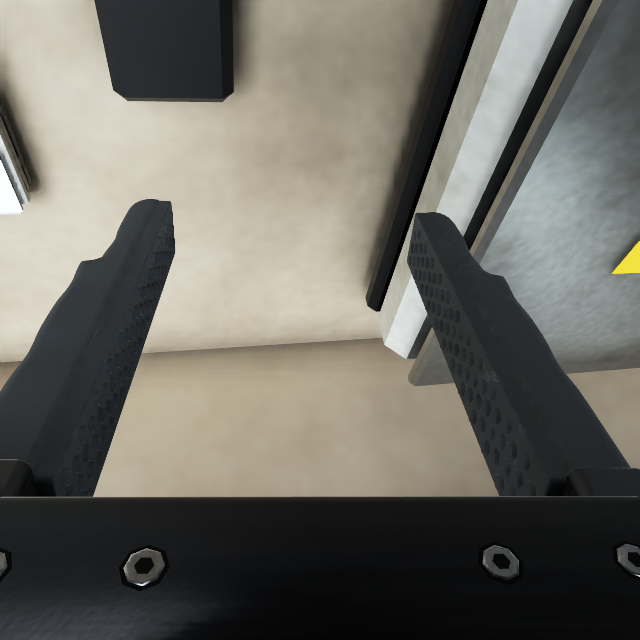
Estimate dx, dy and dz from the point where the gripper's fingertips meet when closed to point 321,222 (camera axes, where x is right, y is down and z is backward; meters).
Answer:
(0.009, -0.035, -0.183)

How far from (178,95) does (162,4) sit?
1.45 inches

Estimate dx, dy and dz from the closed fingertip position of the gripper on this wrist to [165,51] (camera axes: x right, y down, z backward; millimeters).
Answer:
(-53, -79, -50)

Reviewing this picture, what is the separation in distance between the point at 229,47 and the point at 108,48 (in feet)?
0.153

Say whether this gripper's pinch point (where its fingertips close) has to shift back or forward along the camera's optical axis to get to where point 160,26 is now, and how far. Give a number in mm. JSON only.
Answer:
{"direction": "forward", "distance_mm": 42}

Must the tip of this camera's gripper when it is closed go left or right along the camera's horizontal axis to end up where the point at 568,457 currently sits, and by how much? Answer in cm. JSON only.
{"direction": "right", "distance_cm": 4.6}

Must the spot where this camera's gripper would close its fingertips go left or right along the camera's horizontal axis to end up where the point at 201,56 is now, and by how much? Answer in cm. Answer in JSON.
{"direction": "left", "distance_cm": 4.0}

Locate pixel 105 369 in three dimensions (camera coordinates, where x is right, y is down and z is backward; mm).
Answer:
(-38, 9, -98)

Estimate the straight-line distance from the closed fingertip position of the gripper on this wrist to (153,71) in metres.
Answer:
0.110

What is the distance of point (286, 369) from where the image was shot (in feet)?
1.462

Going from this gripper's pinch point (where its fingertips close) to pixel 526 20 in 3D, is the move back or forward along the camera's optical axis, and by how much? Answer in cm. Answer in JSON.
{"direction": "forward", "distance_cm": 2.3}

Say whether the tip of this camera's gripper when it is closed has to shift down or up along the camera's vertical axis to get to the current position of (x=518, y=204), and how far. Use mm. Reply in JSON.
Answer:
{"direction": "up", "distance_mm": 20}

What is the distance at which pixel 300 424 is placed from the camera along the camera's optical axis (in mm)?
419

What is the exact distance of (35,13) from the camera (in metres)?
0.225

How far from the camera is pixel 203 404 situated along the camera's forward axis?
41.9cm

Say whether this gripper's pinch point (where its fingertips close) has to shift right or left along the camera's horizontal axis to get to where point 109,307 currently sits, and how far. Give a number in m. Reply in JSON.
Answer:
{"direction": "left", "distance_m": 0.035}

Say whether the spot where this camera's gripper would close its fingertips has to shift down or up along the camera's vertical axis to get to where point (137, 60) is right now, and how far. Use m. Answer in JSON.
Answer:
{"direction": "up", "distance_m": 0.076}

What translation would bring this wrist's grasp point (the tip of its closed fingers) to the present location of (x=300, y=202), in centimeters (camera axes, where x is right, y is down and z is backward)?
(-0.4, -4.4, -16.7)

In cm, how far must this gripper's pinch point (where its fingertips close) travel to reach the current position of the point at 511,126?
10.9

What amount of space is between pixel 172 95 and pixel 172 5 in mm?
37
